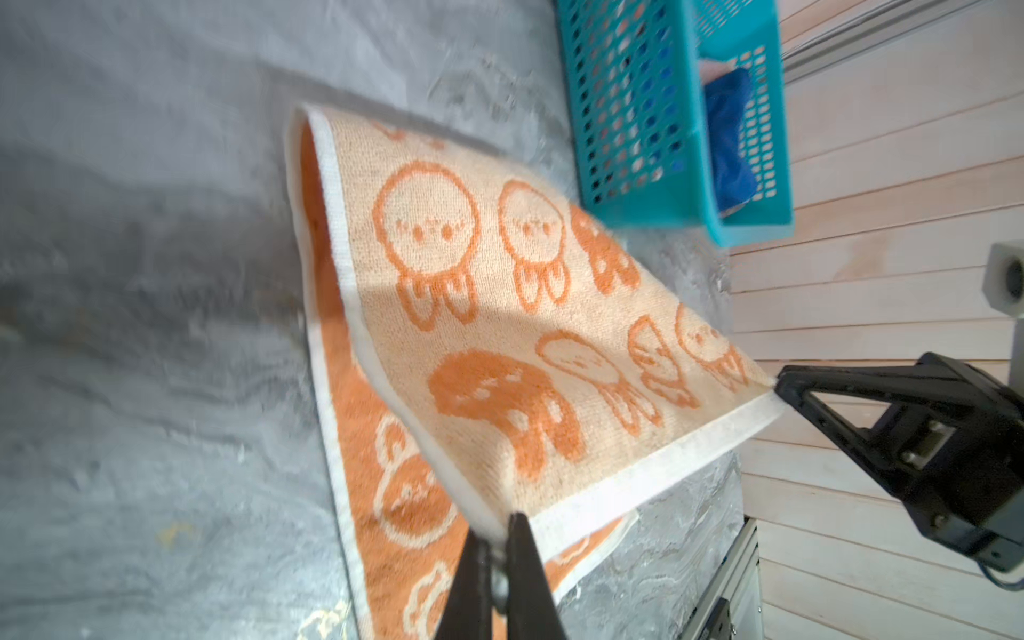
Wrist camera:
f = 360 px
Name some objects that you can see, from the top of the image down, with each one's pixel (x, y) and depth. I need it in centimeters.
1. turquoise plastic basket: [635, 92]; 24.2 cm
2. blue cloth: [727, 97]; 40.3 cm

